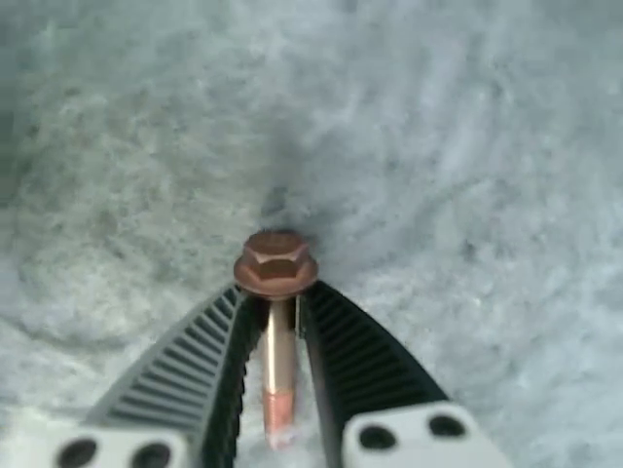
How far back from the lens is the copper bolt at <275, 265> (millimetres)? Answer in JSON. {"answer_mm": 104}
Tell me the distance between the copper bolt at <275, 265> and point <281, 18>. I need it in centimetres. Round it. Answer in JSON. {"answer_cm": 5}
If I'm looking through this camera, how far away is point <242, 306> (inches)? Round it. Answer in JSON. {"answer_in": 4}
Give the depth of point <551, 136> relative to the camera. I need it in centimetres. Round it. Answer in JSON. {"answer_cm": 11}
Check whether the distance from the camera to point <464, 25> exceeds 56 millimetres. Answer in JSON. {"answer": true}
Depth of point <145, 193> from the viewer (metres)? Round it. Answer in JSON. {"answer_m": 0.11}
